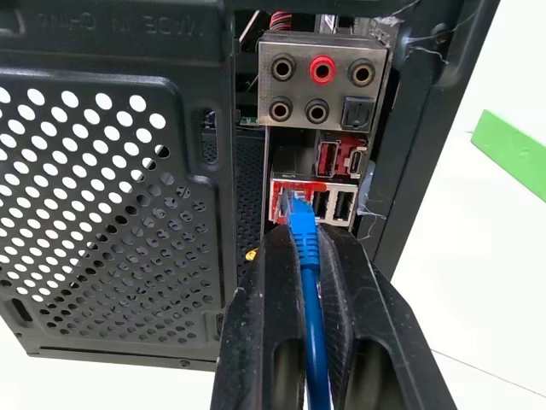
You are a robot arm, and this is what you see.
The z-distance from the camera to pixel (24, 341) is 18.1cm.
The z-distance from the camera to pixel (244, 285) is 7.1cm.
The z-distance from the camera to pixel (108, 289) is 15.6cm.
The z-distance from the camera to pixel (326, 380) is 6.6cm.
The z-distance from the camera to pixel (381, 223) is 12.9cm.
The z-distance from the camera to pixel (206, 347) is 18.4cm.
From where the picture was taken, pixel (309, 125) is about 10.8cm away.
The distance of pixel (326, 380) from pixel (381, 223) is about 7.6cm.
